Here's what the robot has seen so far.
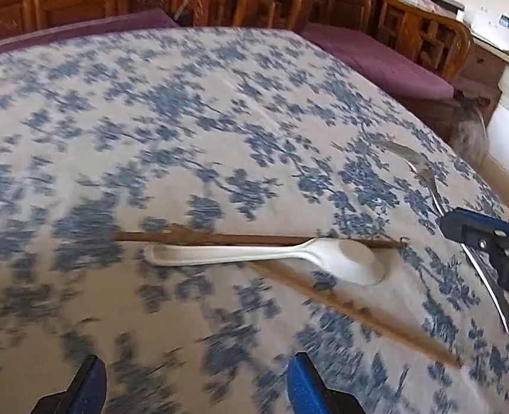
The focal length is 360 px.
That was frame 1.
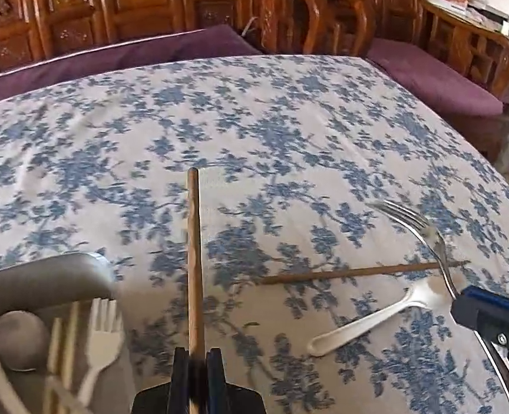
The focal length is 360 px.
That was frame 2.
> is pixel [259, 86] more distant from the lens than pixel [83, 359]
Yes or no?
Yes
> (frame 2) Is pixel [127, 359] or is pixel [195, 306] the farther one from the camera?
Pixel [127, 359] is the farther one.
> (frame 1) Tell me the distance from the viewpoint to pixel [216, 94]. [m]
Maybe 0.386 m.
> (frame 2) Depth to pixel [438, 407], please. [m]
Close to 0.208 m.
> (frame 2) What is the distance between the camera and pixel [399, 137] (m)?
Looks like 0.474 m.
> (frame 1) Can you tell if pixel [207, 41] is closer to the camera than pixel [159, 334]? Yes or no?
No
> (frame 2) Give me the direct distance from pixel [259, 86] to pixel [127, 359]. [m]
roughly 0.447 m
